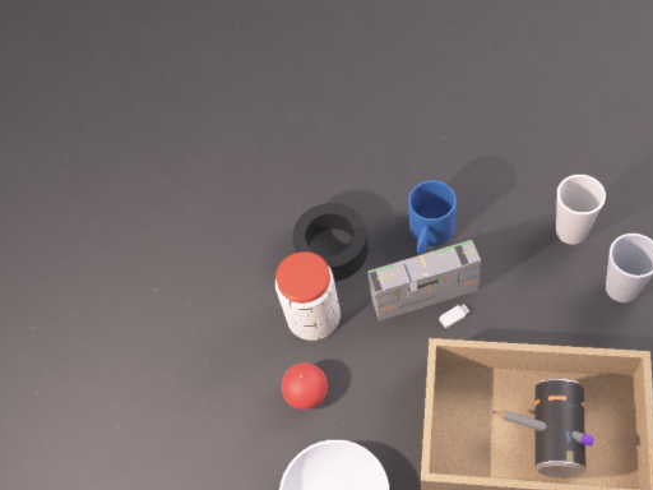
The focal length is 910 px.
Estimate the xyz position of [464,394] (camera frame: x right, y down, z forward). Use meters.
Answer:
(0.199, 0.215, 1.298)

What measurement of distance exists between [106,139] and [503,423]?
836 millimetres

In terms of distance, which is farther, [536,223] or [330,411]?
[536,223]

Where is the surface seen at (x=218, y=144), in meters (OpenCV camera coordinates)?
(-0.186, -0.173, 1.567)

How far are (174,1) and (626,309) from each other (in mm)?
1014

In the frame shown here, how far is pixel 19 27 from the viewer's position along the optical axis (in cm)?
175.4

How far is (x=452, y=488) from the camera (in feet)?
3.90

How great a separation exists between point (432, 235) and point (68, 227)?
606 millimetres

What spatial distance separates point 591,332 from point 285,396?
45.9 cm

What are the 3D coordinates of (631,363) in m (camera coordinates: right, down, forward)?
(0.421, 0.163, 1.241)

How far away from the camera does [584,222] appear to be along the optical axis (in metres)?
1.33

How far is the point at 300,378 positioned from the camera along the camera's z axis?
4.183ft

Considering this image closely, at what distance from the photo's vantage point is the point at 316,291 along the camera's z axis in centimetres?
125.1

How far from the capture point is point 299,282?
49.64 inches

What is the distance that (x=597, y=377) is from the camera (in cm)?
129.0

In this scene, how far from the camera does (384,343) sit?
1353 mm

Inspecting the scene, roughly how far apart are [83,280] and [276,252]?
0.31 m

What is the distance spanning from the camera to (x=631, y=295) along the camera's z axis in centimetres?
131.9

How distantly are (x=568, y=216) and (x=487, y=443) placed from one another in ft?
1.15
